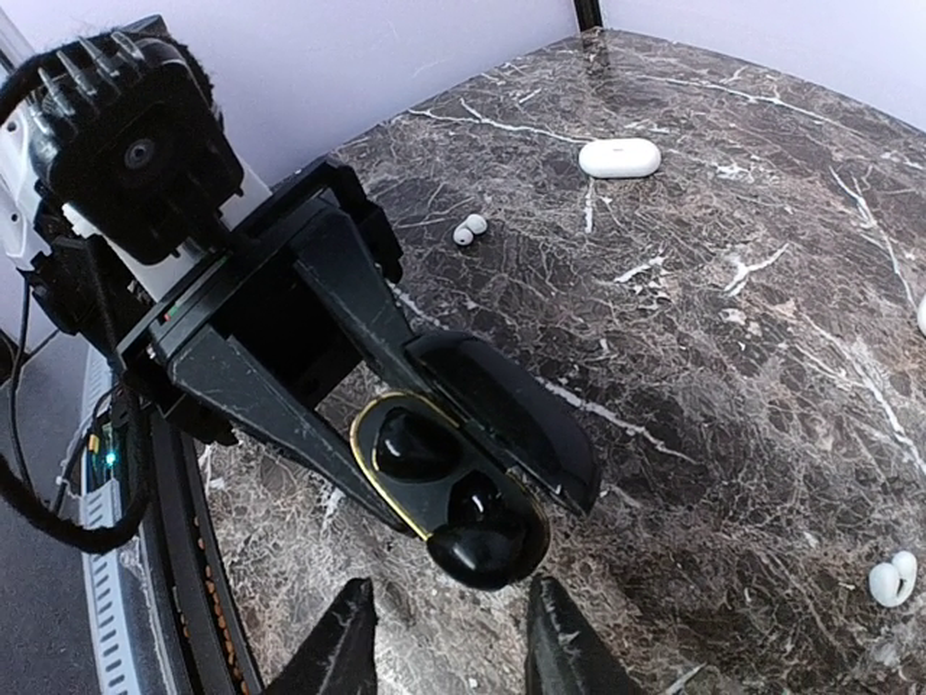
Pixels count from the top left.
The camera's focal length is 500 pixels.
For a straight-on approach to the small white earbud at (x=465, y=238), what lateral and vertical repositioning does the gripper need first, in mm? Answer: 10 mm to the right and 5 mm up
Estimate the camera's range to the small white earbud at (x=465, y=238). Answer in mm. Answer: 363 mm
